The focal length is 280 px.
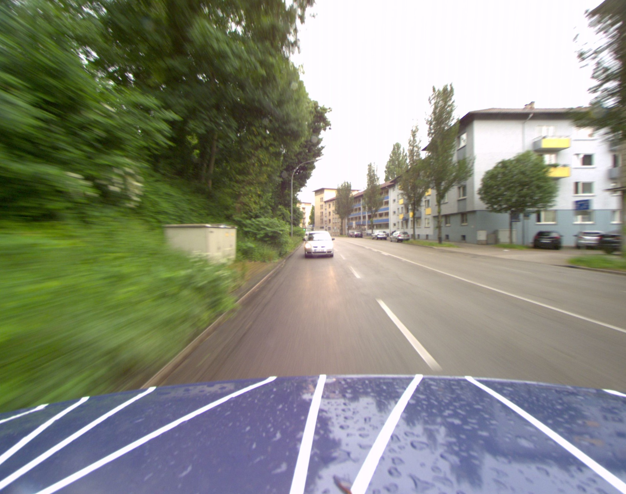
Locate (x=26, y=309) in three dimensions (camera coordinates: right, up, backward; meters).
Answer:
(-2.61, -0.56, -2.74)

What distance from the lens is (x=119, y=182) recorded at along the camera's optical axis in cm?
777

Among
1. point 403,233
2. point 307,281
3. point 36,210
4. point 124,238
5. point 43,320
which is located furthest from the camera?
point 403,233

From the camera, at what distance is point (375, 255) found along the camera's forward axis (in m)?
15.8

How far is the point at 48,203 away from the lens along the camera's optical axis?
5.95 metres

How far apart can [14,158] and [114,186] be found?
5.69ft

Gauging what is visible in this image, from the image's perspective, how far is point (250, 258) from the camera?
13393mm

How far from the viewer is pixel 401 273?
381 inches

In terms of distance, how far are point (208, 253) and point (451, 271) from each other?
8.26m

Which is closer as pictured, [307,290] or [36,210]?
[36,210]

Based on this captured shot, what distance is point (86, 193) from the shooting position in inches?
278

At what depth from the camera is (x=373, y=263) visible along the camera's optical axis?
12.3 m

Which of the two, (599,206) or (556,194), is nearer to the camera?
(556,194)

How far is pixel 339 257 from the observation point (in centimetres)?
1559

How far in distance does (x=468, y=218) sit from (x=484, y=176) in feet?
20.5

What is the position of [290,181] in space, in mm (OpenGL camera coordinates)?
(-2605, 8079, -34542)

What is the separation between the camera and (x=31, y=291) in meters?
3.43

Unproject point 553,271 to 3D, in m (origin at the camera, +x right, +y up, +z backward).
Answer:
(8.21, -0.84, -9.35)

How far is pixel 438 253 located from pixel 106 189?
15.5 metres

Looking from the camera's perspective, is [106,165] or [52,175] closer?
[52,175]

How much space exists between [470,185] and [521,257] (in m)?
15.2

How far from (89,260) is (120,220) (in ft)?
8.45

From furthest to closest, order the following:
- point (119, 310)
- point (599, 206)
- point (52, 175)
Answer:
1. point (599, 206)
2. point (52, 175)
3. point (119, 310)
